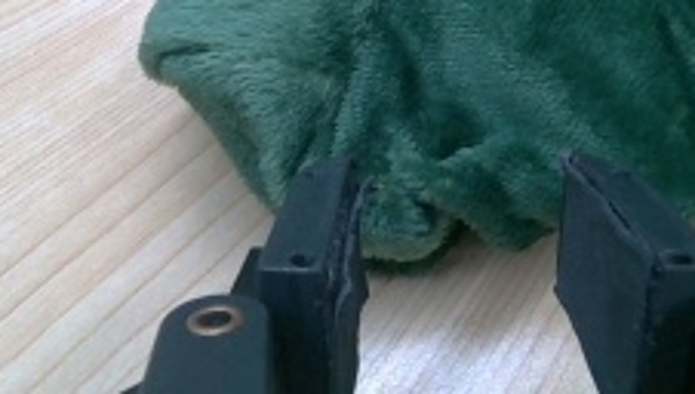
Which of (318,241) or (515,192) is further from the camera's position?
(515,192)

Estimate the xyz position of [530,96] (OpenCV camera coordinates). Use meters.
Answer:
(0.038, -0.021, 0.135)

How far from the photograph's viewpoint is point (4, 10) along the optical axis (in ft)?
0.728

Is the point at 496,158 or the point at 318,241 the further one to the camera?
the point at 496,158

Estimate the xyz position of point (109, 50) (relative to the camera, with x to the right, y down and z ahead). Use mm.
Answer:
(-73, -45, 208)

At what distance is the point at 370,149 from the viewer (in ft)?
0.453

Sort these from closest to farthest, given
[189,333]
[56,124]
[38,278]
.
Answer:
[189,333] < [38,278] < [56,124]

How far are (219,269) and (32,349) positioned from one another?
0.046 m

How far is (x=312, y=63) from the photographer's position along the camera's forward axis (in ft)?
0.449

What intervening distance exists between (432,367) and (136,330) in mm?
70

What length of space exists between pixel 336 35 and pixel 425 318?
0.068m

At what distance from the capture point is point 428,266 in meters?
0.163

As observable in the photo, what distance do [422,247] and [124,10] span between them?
0.136 meters

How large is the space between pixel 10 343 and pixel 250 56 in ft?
0.299

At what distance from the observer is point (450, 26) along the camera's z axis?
0.452 feet

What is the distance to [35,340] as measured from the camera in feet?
0.539

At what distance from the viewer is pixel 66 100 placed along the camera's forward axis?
20.0 cm

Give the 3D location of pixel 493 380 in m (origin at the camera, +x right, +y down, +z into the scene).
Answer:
(0.033, 0.041, 0.148)

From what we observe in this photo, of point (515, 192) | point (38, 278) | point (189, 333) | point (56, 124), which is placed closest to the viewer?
point (189, 333)

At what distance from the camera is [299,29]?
137 millimetres

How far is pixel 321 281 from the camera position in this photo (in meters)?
0.075

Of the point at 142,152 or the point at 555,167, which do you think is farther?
the point at 142,152

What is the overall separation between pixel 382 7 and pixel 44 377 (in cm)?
11.4
